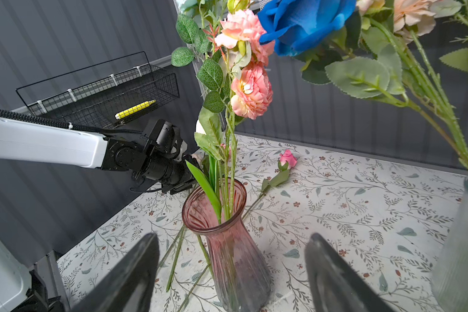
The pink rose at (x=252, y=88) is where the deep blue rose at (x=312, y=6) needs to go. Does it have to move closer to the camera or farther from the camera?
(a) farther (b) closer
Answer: (a) farther
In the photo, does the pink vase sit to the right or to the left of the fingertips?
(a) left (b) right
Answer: (b) right
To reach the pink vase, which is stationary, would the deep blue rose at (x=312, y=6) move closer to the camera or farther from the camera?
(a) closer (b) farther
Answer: (b) farther
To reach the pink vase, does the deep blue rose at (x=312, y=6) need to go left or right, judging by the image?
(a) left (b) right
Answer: (a) left
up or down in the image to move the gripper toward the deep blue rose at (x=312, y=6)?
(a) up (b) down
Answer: (a) up
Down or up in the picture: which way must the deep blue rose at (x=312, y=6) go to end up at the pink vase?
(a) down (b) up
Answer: (a) down
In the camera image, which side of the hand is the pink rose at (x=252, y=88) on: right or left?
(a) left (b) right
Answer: (b) right
